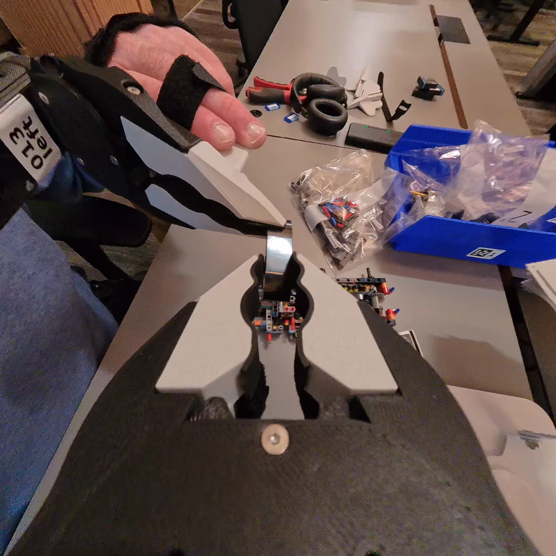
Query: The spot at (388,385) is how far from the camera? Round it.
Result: 0.06 meters
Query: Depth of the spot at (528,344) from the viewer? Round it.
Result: 0.36 meters
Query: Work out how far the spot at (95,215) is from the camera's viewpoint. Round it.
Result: 0.41 meters
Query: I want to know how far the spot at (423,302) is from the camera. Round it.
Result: 0.37 meters
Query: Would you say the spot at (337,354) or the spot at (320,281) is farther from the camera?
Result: the spot at (320,281)
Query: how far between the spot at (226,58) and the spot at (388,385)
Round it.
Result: 3.14 meters
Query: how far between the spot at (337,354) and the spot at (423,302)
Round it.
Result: 0.37 meters
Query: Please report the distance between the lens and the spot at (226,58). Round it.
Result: 2.27 meters
